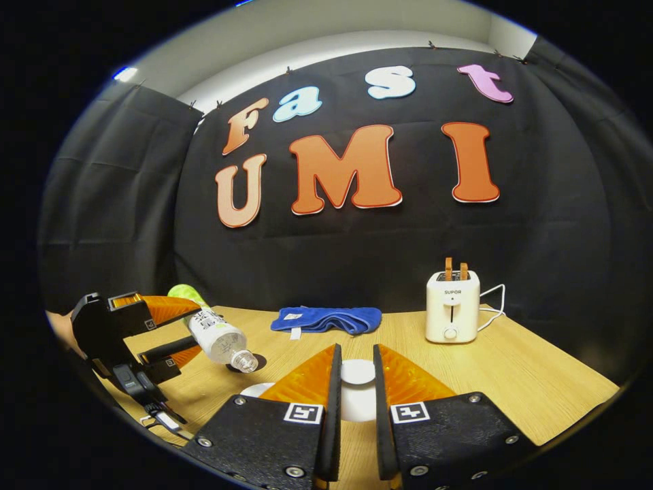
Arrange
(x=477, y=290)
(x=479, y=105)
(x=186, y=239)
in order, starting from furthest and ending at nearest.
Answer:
(x=186, y=239) > (x=479, y=105) > (x=477, y=290)

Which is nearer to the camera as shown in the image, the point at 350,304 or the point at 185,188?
the point at 350,304

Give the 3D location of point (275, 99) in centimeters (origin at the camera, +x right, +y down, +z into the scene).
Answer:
(-28.2, -81.3, 82.8)

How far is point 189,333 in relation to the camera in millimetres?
575

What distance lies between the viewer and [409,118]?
1.827 ft

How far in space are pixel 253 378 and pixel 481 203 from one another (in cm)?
73.5

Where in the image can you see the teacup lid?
(358, 372)

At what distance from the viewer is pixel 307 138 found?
2.338 ft

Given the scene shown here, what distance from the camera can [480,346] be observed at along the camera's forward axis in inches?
12.37

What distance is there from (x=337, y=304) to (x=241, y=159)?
797mm

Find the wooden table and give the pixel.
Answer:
(529,381)

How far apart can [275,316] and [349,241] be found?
0.403m

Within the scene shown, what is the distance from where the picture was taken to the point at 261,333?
0.582 m

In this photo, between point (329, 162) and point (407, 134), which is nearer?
point (407, 134)

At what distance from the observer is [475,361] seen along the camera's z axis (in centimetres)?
27.0

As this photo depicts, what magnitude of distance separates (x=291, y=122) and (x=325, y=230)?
548 millimetres

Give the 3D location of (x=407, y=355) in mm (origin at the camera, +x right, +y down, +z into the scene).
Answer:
(159, 258, 368)

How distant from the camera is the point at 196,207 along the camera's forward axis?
93.0 cm

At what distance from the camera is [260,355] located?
0.440 meters
